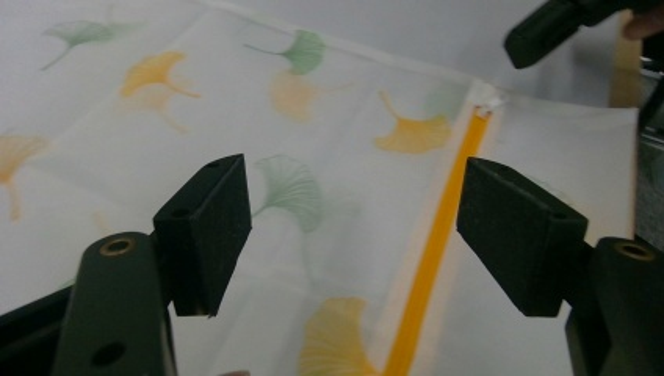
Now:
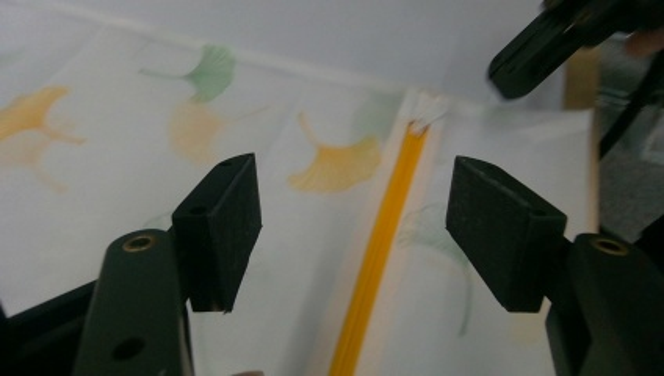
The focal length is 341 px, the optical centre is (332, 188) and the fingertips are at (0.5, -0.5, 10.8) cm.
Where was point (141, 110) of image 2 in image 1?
[246, 76]
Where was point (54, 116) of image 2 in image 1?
[174, 74]
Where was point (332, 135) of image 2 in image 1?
[409, 110]
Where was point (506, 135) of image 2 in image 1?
[559, 125]
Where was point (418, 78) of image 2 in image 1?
[481, 71]
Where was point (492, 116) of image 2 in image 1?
[546, 108]
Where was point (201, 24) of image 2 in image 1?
[293, 13]
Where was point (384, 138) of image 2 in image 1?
[453, 117]
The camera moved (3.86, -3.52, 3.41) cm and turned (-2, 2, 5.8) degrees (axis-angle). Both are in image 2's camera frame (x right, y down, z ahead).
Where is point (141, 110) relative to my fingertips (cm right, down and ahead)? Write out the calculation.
Match in image 1: (246, 76)
Lens distortion: small
With the camera's turn undone = (246, 76) rotated by (2, -2, -5.8) degrees = (220, 72)
Disparity in x = 220 − 141 = 79 px
Pixels from centre = 220 − 332 = -112 px
Depth = (focal length × move right − pixels from centre × move ahead) ÷ disparity = (341 × 3.86 − (-112) × 3.41) ÷ 79 = (1316.26 − (-381.92)) ÷ 79 = 1698.18 ÷ 79 = 21.5 cm
Right of the camera = (x − centre x) × depth ÷ focal length = (141 − 332) × 21.5 ÷ 341 = -12.0 cm
Down from the camera = (y − centre y) × depth ÷ focal length = (110 − 188) × 21.5 ÷ 341 = -4.9 cm
Offset = (right, down, depth) − fingertips = (-12.0, -4.9, 21.5) − (0.5, -0.5, 10.8) = (-12.5, -4.4, 10.7) cm
Between the fingers? no
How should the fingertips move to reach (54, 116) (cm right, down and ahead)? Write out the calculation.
Match in image 1: (174, 74)
Lens distortion: small
With the camera's turn undone = (174, 74) rotated by (2, -2, -5.8) degrees = (146, 76)
Disparity in x = 146 − 54 = 92 px
Pixels from centre = 146 − 332 = -186 px
Depth = (focal length × move right − pixels from centre × move ahead) ÷ disparity = (341 × 3.86 − (-186) × 3.41) ÷ 92 = (1316.26 − (-634.26)) ÷ 92 = 1950.52 ÷ 92 = 21.2 cm
Right of the camera ≈ -17.5 cm
Down from the camera ≈ -4.5 cm
Offset = (right, down, depth) − fingertips = (-17.5, -4.5, 21.2) − (0.5, -0.5, 10.8) = (-18.0, -4.0, 10.4) cm
Between the fingers? no
